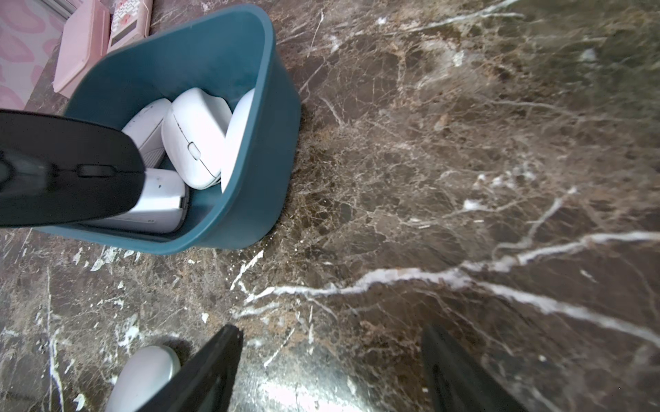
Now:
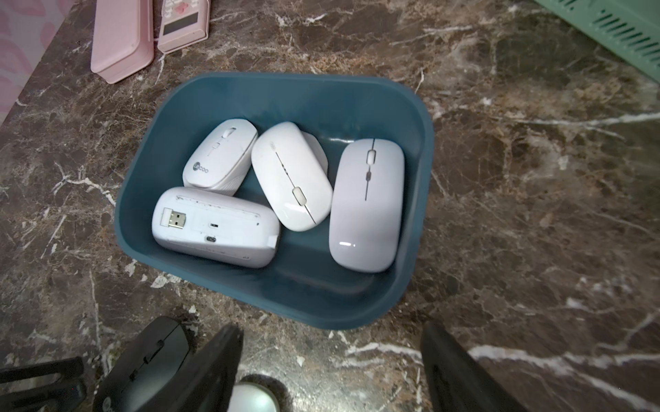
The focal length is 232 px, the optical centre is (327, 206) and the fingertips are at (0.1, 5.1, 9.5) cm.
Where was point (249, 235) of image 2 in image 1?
[152, 198]
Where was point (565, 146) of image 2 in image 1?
[460, 41]
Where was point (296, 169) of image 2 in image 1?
[190, 125]
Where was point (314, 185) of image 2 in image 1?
[207, 137]
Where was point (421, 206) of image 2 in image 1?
[264, 118]
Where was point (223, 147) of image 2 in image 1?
[137, 124]
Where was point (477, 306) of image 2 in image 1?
[370, 229]
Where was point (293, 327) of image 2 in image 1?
[200, 285]
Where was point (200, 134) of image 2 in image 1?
[124, 118]
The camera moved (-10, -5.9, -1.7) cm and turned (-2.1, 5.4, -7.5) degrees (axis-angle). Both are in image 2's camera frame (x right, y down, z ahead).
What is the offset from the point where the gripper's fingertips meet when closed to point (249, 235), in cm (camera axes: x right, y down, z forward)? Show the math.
Match in image 1: (152, 198)
Lens distortion: small
With the camera's turn undone = (152, 198) rotated by (2.1, -5.4, 7.5) degrees = (118, 162)
Disparity in x = 118 − 249 = -131 px
Pixels from centre = 118 − 327 = -209 px
Depth = (focal length × move right − pixels from centre × move ahead) ÷ disparity = (232 × (-10) − (-209) × (-1.7)) ÷ (-131) = (-2320 − 355.3) ÷ (-131) = -2675.3 ÷ (-131) = 20.4 cm
Right of the camera ≈ -6.9 cm
Down from the camera ≈ 2.4 cm
From the fingertips = (right, down, depth) − fingertips = (-6.9, 2.4, 20.4) − (0.1, 5.1, 9.5) = (-7.0, -2.7, 10.9) cm
Between the fingers? no
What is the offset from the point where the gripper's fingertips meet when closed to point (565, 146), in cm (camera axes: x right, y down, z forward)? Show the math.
Match in image 1: (460, 41)
Lens distortion: small
With the camera's turn undone = (460, 41) rotated by (2.1, -5.4, 7.5) degrees = (455, 54)
Disparity in x = 455 − 565 = -110 px
Pixels from centre = 455 − 327 = 128 px
Depth = (focal length × move right − pixels from centre × move ahead) ÷ disparity = (232 × (-10) − 128 × (-1.7)) ÷ (-110) = (-2320 − (-217.6)) ÷ (-110) = -2102.4 ÷ (-110) = 19.1 cm
Right of the camera ≈ 19.7 cm
Down from the camera ≈ -4.7 cm
From the fingertips = (right, down, depth) − fingertips = (19.7, -4.7, 19.1) − (0.1, 5.1, 9.5) = (19.6, -9.8, 9.6) cm
Between the fingers? no
